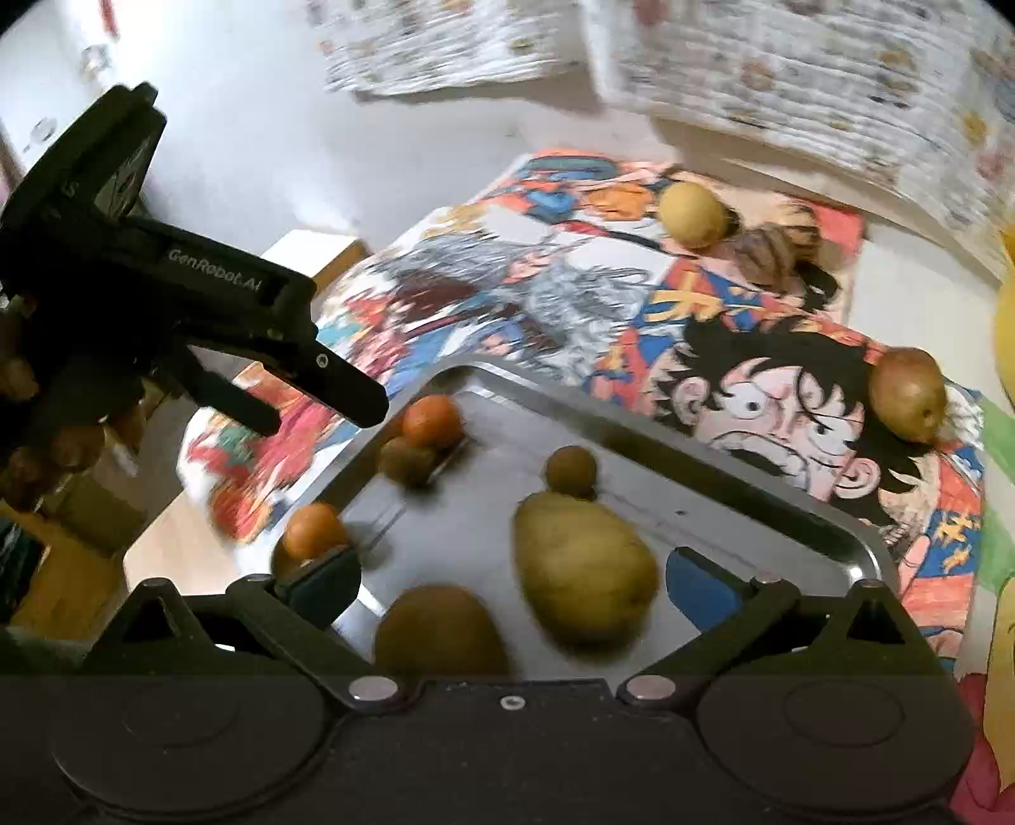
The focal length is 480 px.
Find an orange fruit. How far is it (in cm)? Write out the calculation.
Pixel: (431, 422)
Edges: (403, 422), (461, 422)
Span in the image = 461 - 403 = 58 px
Physical span ≈ 3.4 cm
Depth = focal length · physical span / span in the image = 480 · 3.4 / 58 = 28.1 cm
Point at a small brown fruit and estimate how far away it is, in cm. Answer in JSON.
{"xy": [907, 382], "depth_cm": 19.1}
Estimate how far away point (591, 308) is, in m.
0.33
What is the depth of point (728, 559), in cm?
20.8
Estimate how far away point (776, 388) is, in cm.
25.8
